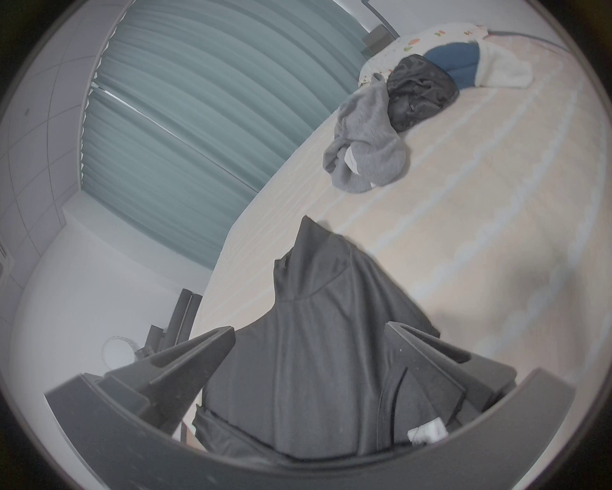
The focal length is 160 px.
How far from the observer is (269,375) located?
215mm

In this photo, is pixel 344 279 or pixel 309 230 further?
pixel 309 230

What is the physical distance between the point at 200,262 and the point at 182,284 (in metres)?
0.458

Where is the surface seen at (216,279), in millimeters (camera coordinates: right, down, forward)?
(-542, 210, 918)

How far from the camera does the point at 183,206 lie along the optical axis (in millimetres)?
1654

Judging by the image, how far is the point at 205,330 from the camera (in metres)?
0.608

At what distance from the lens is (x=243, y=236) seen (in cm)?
87.9

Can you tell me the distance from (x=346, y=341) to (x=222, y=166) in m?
1.736

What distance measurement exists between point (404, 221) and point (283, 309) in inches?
8.99

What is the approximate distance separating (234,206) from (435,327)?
1.898 meters

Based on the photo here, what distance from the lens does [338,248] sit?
0.235 m

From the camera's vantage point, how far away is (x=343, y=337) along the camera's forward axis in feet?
0.551

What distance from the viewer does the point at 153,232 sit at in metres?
1.756

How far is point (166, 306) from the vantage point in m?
1.741

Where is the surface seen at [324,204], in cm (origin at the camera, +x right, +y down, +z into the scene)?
(4.1, -9.1, 36.0)

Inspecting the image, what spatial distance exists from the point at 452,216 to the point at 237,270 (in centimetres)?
67.8

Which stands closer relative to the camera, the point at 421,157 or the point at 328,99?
the point at 421,157

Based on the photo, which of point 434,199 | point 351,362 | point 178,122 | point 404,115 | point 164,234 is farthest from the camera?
point 164,234

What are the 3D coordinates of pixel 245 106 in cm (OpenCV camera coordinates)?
(-49.5, -114.2, 106.3)

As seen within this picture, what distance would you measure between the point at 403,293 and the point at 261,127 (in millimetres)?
1553

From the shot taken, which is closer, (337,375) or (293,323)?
(337,375)

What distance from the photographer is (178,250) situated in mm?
2099

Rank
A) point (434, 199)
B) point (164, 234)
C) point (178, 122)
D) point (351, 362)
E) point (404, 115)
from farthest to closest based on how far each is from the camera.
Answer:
point (164, 234)
point (178, 122)
point (404, 115)
point (434, 199)
point (351, 362)
